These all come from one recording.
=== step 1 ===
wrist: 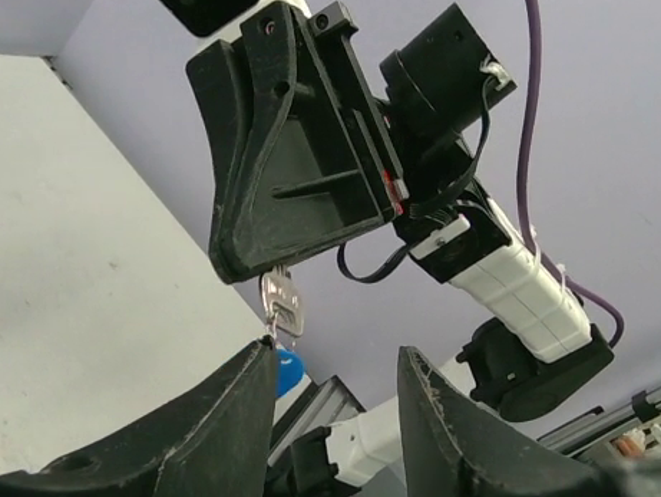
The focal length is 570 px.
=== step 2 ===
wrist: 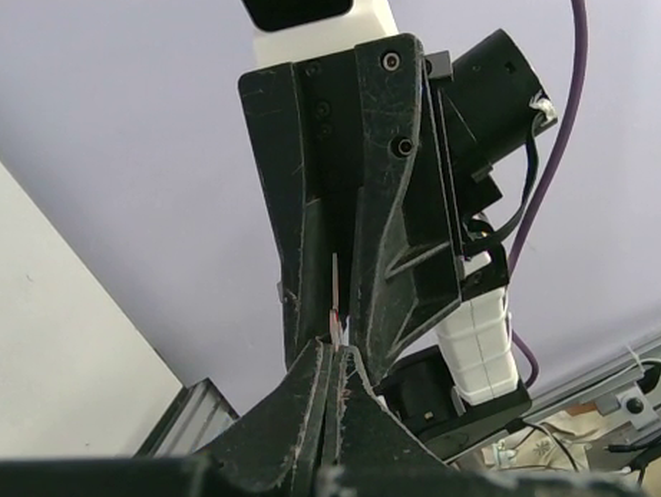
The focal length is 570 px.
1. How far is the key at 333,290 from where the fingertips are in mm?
The fingertips are 34 mm from the key at 333,290.
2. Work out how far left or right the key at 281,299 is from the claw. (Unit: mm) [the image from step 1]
I'd say 20 mm left.
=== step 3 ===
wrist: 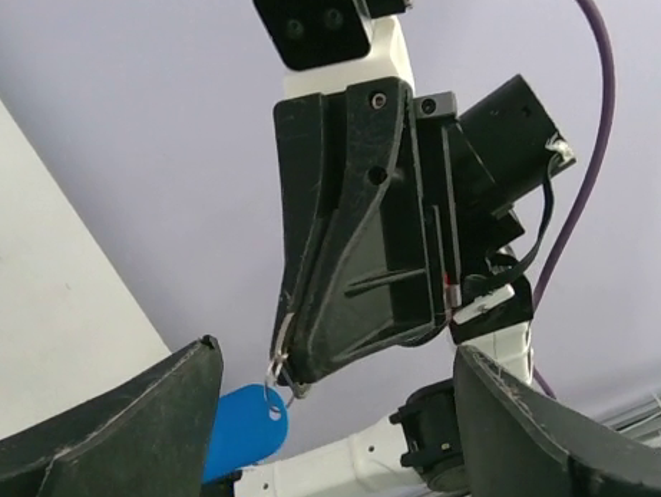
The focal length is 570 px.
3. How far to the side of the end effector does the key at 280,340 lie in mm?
It's 18 mm left.
